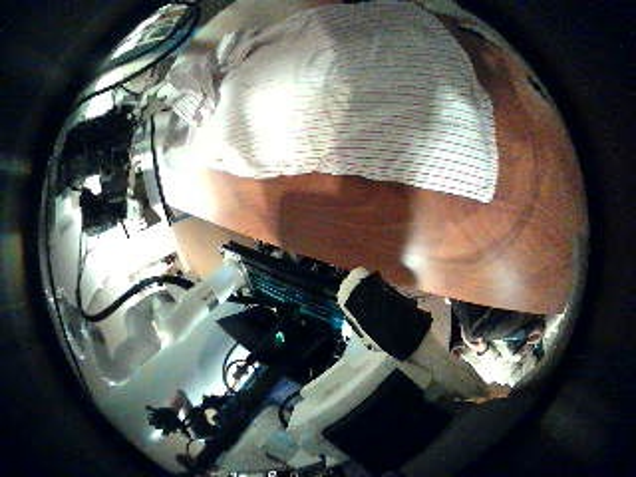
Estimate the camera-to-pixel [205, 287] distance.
~14.5 inches

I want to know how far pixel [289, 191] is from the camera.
~7.3 inches

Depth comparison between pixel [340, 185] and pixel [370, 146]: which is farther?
Pixel [340, 185]

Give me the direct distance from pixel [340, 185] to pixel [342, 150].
~1.6 inches

